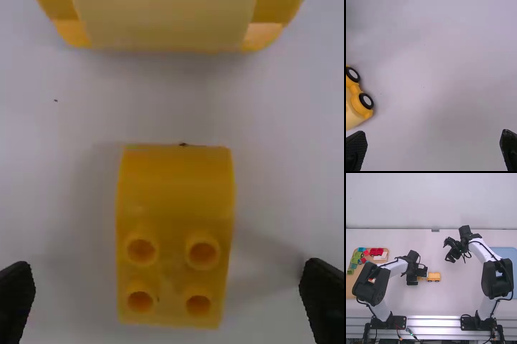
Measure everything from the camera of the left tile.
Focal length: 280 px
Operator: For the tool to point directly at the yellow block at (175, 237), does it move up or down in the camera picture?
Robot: up
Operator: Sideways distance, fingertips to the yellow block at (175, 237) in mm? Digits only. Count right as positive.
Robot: 2
